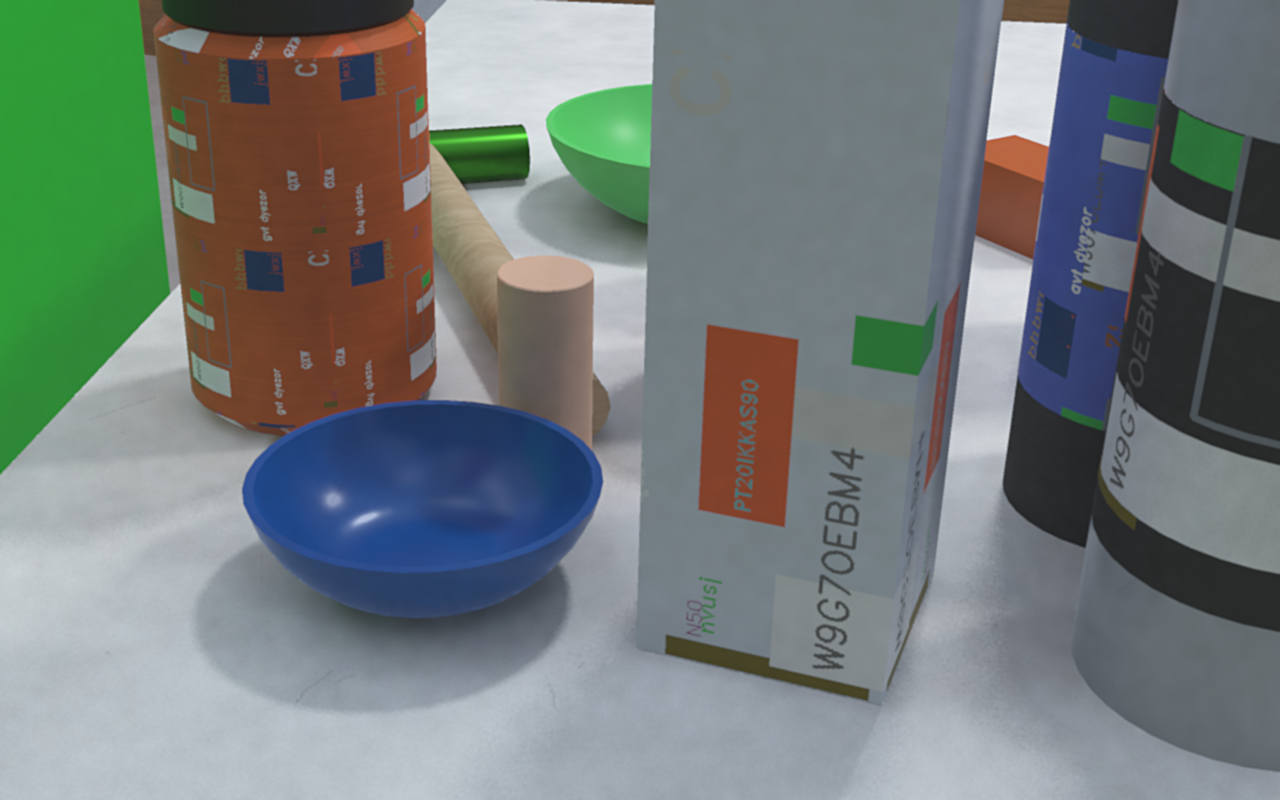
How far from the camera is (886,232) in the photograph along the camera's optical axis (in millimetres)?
364

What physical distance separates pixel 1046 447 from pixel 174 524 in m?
0.266

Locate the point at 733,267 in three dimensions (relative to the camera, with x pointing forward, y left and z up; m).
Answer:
(0.381, -0.022, 0.031)

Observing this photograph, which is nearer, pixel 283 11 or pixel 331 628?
pixel 331 628

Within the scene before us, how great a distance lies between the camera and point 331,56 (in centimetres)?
48.7

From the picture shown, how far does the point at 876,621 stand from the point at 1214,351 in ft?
0.346

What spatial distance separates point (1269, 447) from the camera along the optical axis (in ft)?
1.195

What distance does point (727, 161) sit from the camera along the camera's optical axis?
0.370 m

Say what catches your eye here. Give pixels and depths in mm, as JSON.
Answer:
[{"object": "bowl", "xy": [423, 504], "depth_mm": 494}]

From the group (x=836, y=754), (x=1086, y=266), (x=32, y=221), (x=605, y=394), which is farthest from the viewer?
(x=32, y=221)

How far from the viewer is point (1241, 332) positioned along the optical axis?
0.359 metres

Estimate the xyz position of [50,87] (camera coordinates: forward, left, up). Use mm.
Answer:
(1070, 390, 207)

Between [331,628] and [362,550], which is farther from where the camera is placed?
[362,550]

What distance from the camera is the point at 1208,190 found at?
35.7 cm

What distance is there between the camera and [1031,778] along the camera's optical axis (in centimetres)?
39.3

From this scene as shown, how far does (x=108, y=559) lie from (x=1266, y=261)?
12.77 inches

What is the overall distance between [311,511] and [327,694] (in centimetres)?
7.5

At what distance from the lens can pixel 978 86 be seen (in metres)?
0.387
